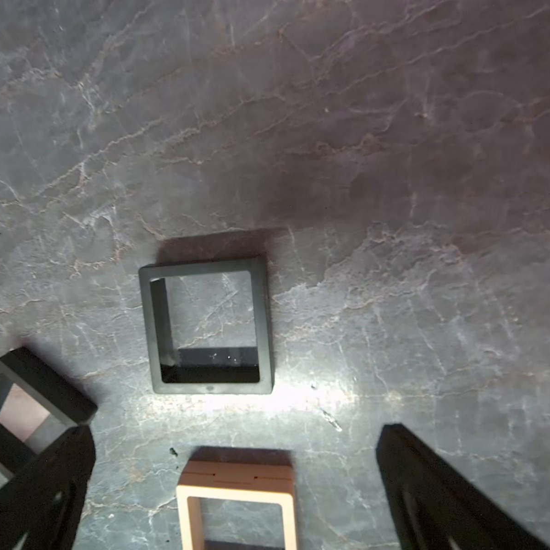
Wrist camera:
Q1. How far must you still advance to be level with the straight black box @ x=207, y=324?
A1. It's 9.3 cm.

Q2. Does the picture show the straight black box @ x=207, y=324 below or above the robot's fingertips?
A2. In the picture, the straight black box @ x=207, y=324 is above the robot's fingertips.

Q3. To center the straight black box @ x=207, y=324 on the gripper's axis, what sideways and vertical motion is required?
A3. Move the gripper 1.5 cm to the left and 2.5 cm down.

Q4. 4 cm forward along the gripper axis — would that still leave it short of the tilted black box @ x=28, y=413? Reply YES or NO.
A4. YES

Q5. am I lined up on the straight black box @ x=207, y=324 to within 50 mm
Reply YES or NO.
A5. YES

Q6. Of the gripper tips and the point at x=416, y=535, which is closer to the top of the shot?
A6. The gripper tips are closer to the top edge than the point at x=416, y=535.

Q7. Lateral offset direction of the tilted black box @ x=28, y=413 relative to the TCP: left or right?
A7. left

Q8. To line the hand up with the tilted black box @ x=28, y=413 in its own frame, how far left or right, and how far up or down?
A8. To line the gripper up with the tilted black box @ x=28, y=413 in its own frame, it should move 14.9 cm to the left and 10.2 cm down.

